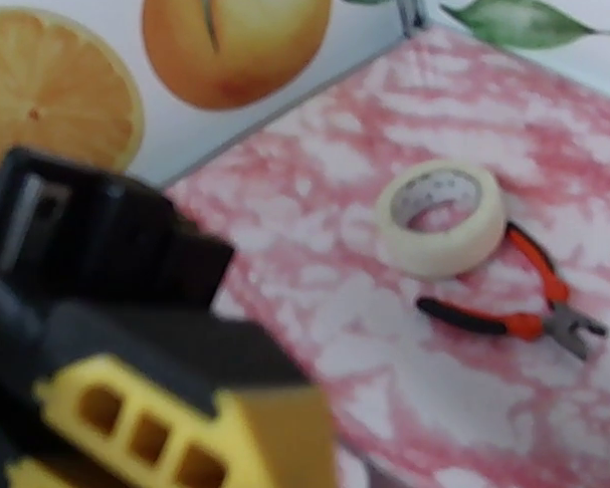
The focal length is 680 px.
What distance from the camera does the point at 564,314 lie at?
1.634 feet

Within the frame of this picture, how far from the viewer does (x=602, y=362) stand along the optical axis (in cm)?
47.5

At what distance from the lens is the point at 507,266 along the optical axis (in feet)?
1.855

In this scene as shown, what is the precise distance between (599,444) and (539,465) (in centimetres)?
4.8

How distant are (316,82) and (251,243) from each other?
355 millimetres

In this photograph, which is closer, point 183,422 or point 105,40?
point 183,422

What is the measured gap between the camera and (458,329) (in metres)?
0.532

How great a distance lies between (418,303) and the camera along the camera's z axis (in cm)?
54.6

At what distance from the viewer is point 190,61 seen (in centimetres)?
80.1

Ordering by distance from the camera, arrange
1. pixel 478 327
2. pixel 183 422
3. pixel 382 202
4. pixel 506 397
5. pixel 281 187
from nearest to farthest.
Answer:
pixel 183 422 < pixel 506 397 < pixel 478 327 < pixel 382 202 < pixel 281 187

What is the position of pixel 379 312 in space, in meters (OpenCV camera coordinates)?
(0.063, 0.057, 0.566)

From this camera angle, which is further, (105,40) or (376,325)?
(105,40)

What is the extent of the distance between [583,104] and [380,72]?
26.4 centimetres

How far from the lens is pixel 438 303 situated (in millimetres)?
537

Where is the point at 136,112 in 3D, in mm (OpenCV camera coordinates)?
(-203, -161, 793)

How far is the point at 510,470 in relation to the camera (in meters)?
0.438

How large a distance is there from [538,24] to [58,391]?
0.784 metres

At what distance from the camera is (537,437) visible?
17.66 inches

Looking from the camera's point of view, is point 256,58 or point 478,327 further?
point 256,58

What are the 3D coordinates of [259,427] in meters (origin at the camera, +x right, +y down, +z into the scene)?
(-0.008, 0.032, 0.115)

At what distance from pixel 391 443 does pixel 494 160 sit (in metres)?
0.325

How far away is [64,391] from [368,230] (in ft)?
1.726

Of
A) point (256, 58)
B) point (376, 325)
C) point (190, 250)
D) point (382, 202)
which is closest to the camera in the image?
point (190, 250)
